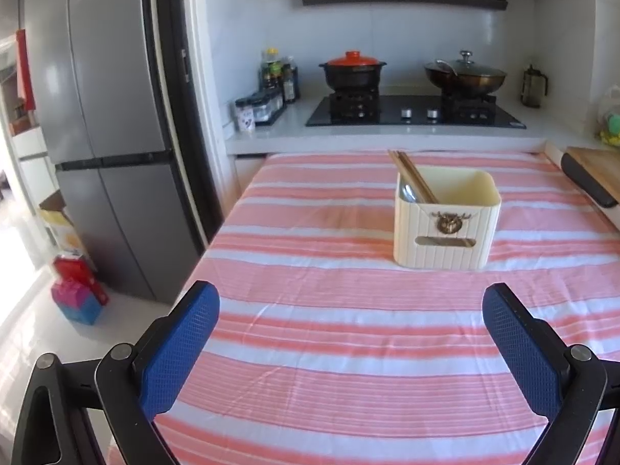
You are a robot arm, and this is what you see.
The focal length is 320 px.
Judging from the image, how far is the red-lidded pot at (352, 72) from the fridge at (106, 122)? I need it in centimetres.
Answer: 92.1 cm
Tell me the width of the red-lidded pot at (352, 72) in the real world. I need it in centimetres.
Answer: 20.1 cm
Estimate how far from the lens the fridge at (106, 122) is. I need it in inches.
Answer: 34.2 in
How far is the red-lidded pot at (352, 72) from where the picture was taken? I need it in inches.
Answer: 41.1 in
